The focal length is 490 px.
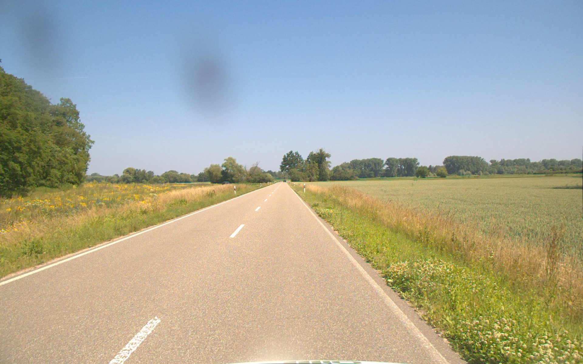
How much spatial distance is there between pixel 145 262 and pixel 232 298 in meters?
3.51

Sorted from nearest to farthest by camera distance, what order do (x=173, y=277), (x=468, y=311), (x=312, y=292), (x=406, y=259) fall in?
(x=468, y=311)
(x=312, y=292)
(x=173, y=277)
(x=406, y=259)

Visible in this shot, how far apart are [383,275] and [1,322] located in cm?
541

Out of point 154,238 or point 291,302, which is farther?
point 154,238

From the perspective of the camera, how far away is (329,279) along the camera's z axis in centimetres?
770

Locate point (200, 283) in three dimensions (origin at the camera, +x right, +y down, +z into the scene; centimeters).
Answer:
(-143, 148, 732)

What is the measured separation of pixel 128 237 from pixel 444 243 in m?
8.37

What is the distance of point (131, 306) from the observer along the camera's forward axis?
5963 mm

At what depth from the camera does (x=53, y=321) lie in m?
5.38

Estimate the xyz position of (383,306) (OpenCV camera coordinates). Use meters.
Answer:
(1.06, 1.49, 6.00)

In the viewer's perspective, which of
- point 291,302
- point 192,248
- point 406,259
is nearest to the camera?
point 291,302

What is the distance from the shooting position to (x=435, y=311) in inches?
229

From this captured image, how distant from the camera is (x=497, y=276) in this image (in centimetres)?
705

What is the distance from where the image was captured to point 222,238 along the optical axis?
514 inches

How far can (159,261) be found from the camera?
9353mm

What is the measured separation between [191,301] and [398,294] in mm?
2767

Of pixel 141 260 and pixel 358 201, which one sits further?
pixel 358 201

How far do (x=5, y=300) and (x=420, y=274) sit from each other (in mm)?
5621

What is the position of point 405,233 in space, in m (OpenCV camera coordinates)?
(2.86, 1.35, 12.83)

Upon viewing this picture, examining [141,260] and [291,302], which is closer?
[291,302]

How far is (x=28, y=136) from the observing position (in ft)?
184

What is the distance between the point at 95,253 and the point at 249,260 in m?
3.53

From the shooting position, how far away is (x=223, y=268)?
8.73 metres
